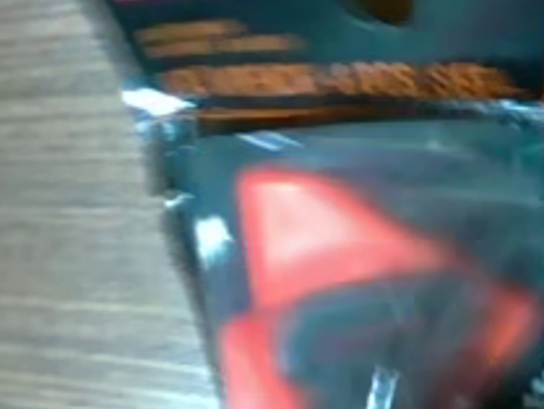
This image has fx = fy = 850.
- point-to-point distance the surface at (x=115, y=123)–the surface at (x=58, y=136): 0.011 m.
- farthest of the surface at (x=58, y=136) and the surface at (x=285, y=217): The surface at (x=58, y=136).
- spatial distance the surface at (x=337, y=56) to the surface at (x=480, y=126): 0.016 m.
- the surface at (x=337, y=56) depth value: 0.083 m.
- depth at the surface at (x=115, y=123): 0.122 m.
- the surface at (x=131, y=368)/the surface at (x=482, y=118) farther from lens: The surface at (x=131, y=368).
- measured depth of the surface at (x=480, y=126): 0.078 m.
